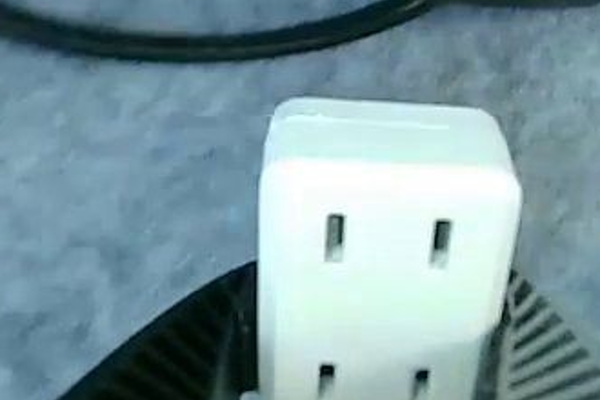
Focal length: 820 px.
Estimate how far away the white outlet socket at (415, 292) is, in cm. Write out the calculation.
Physical size: about 3.2 cm
Endpoints: (258, 286), (503, 296)
Size in pixels = sqrt((503 - 258)^2 + (296 - 286)^2) = 245 px
Distance = focal length * physical size / size in pixels = 820 * 3.2 / 245 = 10.7 cm
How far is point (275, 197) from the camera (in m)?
0.101
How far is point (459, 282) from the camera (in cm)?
10.5
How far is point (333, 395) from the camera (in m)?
0.115
